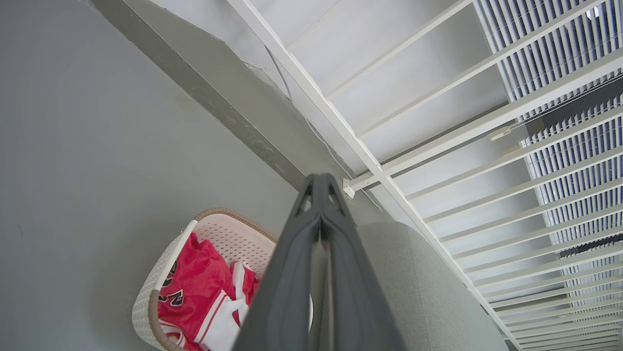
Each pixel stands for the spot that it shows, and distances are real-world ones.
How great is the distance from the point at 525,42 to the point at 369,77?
1.588ft

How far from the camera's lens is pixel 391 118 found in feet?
2.670

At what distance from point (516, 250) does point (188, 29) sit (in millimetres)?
1761

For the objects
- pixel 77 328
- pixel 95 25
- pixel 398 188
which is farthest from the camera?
pixel 398 188

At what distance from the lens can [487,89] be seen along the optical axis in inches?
36.11

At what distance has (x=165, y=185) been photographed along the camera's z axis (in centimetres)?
51.4

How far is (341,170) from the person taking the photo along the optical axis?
1.087 meters

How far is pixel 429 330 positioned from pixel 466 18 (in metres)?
0.940

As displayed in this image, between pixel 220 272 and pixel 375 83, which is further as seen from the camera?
pixel 375 83

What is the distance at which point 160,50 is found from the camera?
606mm

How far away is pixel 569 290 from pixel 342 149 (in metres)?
1.514

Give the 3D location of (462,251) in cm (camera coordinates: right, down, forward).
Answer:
(83.2, 45.9, 130.0)

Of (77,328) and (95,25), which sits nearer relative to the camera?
(77,328)

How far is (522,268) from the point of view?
1282mm

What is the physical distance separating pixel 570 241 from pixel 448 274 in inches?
37.74

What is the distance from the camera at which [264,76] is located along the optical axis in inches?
36.39

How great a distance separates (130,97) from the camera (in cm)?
53.4

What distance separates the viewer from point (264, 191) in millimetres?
741

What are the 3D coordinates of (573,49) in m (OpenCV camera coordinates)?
(0.762, -0.347, 0.645)

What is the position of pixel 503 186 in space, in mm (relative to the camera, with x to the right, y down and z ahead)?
(841, 79, 1025)

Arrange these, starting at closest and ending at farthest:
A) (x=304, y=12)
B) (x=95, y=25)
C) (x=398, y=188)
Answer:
(x=95, y=25) < (x=304, y=12) < (x=398, y=188)

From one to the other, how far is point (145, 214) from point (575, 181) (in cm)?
147.8

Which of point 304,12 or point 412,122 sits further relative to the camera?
point 412,122
